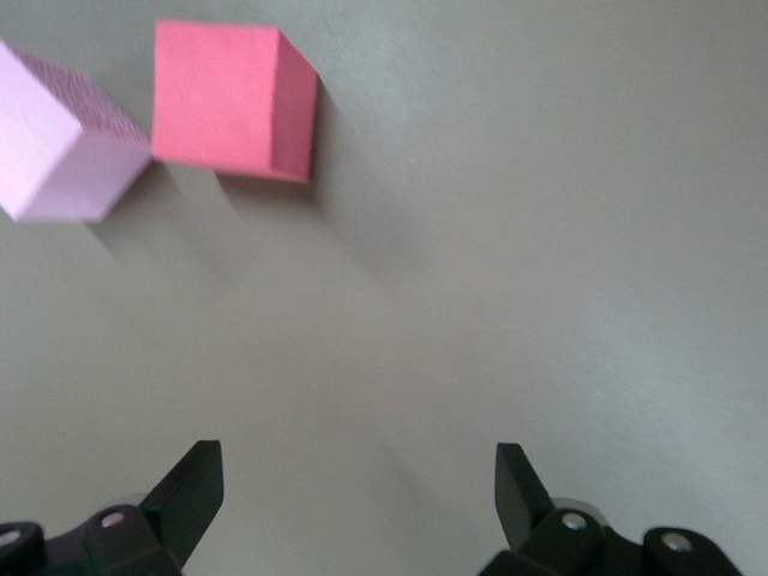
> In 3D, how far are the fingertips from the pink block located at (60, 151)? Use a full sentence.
The Euclidean distance from the gripper fingertips to the pink block located at (60, 151) is 20.8 cm.
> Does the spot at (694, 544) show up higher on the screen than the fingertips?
No.
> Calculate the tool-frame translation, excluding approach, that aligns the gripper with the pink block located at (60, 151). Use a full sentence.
Move the gripper 15.0 cm to the left and 12.6 cm up.
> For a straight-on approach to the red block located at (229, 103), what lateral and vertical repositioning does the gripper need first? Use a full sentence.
To face the red block located at (229, 103) head-on, the hand should translate 6.2 cm to the left and 14.4 cm up.
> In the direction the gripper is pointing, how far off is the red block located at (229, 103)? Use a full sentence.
Ignoring sideways offset, the red block located at (229, 103) is ahead of the fingertips along the gripper's pointing direction by 6.0 cm.
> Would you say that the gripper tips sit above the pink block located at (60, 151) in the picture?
No.
